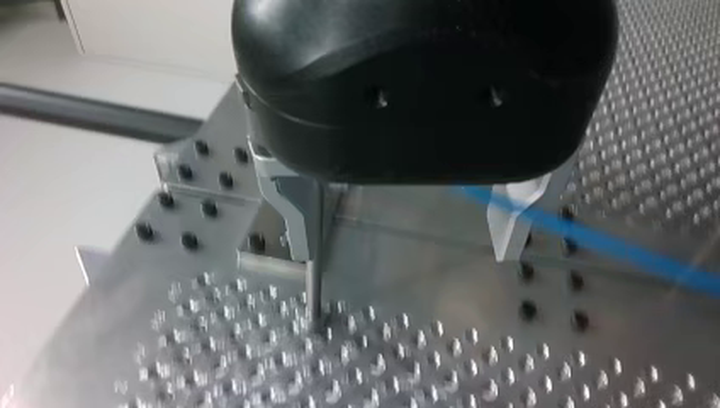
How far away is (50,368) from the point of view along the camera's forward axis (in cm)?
26.2

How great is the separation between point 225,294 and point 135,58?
1699 millimetres

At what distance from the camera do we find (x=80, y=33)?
1.712m

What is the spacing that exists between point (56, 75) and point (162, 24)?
1.327 feet

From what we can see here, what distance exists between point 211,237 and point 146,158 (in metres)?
1.260

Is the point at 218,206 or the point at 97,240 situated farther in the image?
the point at 97,240

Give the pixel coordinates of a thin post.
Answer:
(315, 255)

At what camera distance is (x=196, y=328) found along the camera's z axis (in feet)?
0.933

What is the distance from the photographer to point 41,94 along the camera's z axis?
1.546 ft

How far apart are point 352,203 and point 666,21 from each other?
0.519 meters

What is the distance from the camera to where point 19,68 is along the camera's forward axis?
1716mm

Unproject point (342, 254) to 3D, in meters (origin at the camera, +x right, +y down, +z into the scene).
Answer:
(-0.014, 0.025, 0.330)

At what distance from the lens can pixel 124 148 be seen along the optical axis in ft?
4.893

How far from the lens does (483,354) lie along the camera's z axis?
0.940ft

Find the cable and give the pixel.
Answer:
(612, 247)

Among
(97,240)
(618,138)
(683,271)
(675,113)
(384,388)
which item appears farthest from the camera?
(97,240)

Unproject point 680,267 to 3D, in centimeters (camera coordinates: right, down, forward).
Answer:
(21.0, 3.5, 34.4)

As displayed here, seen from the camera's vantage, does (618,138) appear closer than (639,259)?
No

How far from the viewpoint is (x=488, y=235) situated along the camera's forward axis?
1.157 ft
